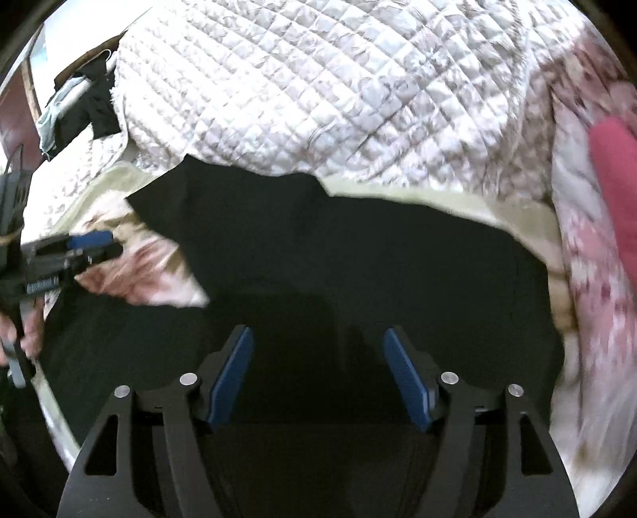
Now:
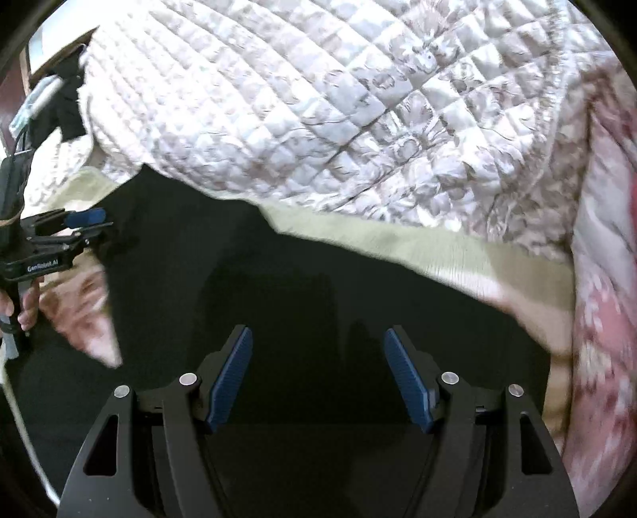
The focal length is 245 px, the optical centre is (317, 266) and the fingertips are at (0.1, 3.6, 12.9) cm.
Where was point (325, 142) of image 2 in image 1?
[359, 129]
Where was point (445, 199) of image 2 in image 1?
[449, 169]
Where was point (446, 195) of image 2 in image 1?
[449, 166]
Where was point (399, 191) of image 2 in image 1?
[415, 164]
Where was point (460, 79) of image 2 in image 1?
[452, 81]
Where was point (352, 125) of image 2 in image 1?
[379, 117]
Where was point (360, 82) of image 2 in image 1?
[384, 86]
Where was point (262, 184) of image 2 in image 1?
[305, 166]
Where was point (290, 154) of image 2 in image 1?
[331, 139]
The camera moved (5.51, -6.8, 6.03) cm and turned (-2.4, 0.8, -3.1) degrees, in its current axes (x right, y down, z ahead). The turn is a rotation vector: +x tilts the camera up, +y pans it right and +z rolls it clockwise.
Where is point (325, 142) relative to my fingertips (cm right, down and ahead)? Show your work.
Same point in image 1: (359, 129)
Lens distortion: too large to triangulate
Estimated depth ≈ 22.3 cm
Right of the camera ≈ 0.8 cm
Down from the camera ≈ -12.5 cm
From the fingertips = (right, down, depth) - fingertips = (0.8, -12.5, 22.3) - (0.1, 3.6, 12.9) = (0.7, -16.1, 9.4) cm
Between the fingers? no
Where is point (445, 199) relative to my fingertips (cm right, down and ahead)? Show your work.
Same point in image 1: (449, 169)
Lens distortion: too large to triangulate
Estimated depth ≈ 22.5 cm
Right of the camera ≈ 13.5 cm
Down from the camera ≈ -7.0 cm
From the fingertips = (right, down, depth) - fingertips = (13.5, -7.0, 22.5) - (0.1, 3.6, 12.9) = (13.4, -10.6, 9.6) cm
Between the fingers? no
